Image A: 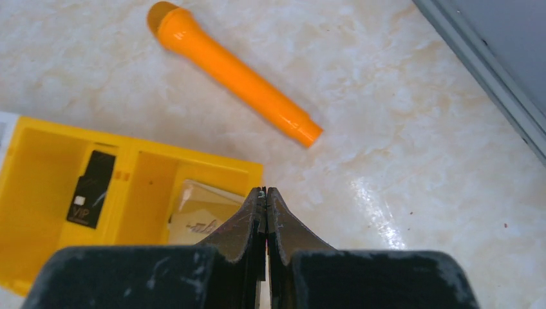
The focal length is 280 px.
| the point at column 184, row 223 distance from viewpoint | 299 mm |
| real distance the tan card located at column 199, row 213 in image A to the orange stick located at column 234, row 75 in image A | 151 mm |
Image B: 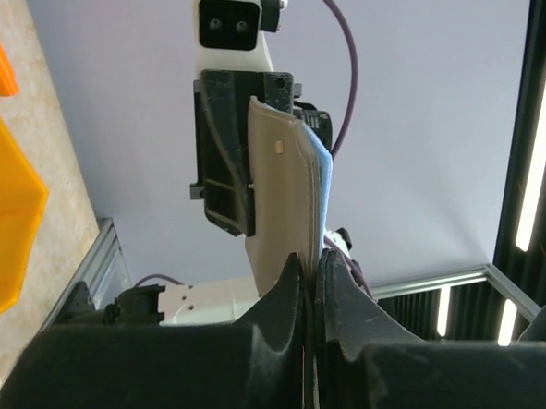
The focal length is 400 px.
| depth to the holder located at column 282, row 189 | 151 mm |
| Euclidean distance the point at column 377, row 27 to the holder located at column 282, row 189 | 727 mm |
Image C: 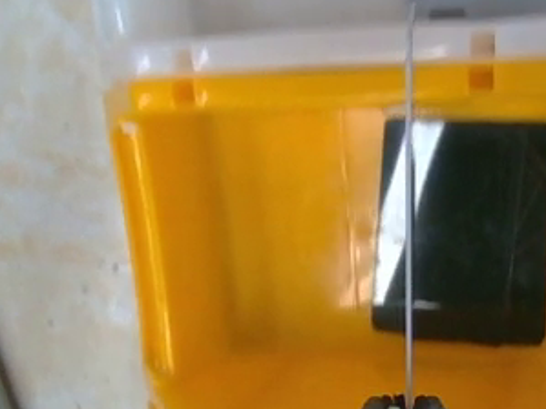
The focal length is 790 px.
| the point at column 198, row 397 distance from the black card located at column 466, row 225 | 119 mm |
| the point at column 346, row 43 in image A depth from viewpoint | 315 mm |
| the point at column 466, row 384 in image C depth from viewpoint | 275 mm |
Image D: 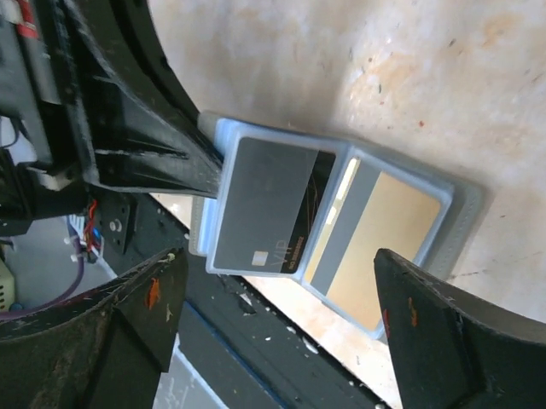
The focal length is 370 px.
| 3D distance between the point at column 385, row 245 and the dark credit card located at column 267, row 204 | 68 mm |
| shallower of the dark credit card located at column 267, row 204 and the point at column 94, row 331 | the point at column 94, row 331 |
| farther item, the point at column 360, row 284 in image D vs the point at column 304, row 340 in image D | the point at column 304, row 340 in image D |
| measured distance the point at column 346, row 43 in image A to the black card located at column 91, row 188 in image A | 337 mm |
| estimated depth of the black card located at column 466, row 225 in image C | 299 mm |
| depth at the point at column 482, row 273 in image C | 299 mm |
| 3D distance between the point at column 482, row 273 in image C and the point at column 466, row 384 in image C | 47 mm |
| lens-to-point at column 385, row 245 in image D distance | 195 mm |
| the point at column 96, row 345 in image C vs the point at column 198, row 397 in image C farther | the point at column 96, row 345 in image C |
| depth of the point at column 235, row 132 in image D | 189 mm |
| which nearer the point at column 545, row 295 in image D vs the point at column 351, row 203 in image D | the point at column 545, row 295 in image D |
